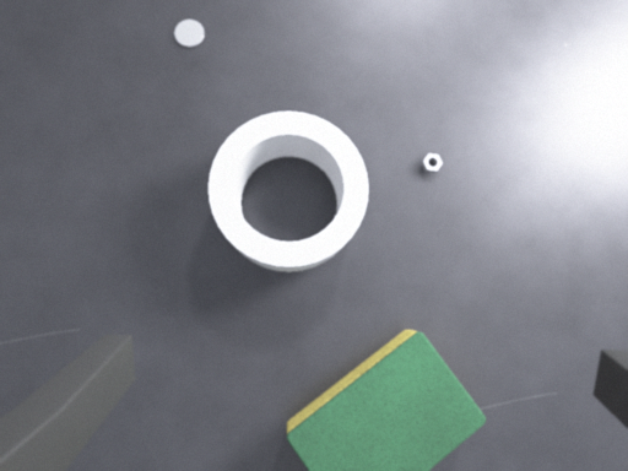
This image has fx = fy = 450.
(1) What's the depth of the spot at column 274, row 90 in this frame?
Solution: 368 millimeters
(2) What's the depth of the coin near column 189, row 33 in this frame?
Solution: 369 millimeters
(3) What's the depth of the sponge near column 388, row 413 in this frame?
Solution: 300 millimeters
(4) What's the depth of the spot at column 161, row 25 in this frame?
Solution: 371 millimeters
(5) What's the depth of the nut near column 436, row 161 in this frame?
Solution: 363 millimeters
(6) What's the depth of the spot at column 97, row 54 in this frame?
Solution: 364 millimeters
